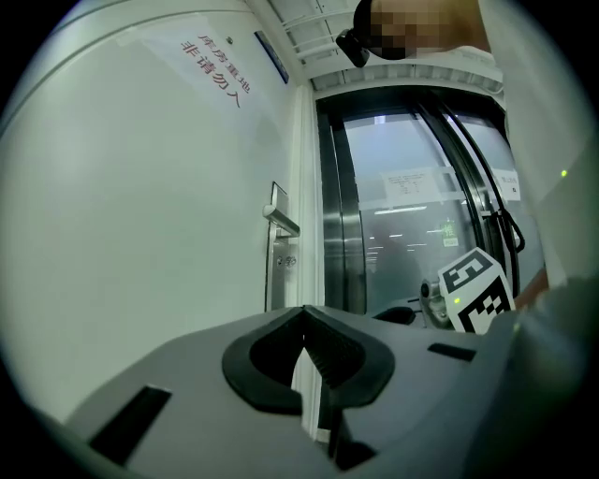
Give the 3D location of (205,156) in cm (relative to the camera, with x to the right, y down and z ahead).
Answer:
(-14.1, -12.3, 17.1)

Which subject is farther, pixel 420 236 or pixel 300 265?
pixel 420 236

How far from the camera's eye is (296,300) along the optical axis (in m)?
0.35

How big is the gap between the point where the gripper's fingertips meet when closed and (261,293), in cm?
19.4

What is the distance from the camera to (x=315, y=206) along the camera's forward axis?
0.49 m

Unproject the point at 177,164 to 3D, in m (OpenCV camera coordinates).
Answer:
(-0.154, -0.094, 0.133)

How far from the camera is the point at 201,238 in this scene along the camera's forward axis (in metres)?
0.17

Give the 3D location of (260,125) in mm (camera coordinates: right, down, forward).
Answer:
(-100, -289, 299)

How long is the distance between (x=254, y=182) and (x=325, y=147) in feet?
2.79

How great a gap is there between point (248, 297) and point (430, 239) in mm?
840

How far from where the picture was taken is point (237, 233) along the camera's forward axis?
0.23 meters

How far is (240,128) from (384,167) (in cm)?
84.5

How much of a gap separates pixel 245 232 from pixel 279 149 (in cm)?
29.1

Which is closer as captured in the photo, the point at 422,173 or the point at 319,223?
the point at 319,223

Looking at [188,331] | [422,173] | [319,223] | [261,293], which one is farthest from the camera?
[422,173]

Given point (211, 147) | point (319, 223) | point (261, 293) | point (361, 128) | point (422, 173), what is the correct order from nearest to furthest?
point (211, 147) < point (261, 293) < point (319, 223) < point (422, 173) < point (361, 128)

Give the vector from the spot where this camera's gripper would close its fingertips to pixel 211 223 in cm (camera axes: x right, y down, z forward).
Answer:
(-13.6, -7.6, 7.3)

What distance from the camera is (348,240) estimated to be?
75.1 centimetres

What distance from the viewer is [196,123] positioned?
14.7cm

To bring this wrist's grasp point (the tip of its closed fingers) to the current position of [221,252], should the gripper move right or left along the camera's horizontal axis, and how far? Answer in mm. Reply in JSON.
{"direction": "left", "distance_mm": 126}

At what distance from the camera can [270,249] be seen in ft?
1.01

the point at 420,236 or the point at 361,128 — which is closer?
the point at 420,236

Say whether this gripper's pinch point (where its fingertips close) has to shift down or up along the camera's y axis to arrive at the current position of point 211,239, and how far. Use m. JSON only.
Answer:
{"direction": "up", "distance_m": 0.052}

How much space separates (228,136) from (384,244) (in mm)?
766

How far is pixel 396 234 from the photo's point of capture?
656mm

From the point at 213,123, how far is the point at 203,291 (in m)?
0.26

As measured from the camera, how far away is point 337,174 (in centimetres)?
85.0
